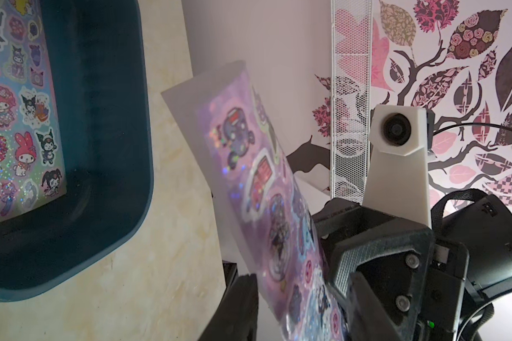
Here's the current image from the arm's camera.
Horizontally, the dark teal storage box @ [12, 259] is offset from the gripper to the left.
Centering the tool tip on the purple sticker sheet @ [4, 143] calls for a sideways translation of 21.2 cm left.
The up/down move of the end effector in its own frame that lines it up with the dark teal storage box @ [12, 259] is 7.7 cm down.
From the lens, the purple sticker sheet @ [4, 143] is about 20.5 cm away.
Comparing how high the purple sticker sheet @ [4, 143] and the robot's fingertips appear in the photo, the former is higher.
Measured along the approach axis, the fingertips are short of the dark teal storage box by 7.6 cm.
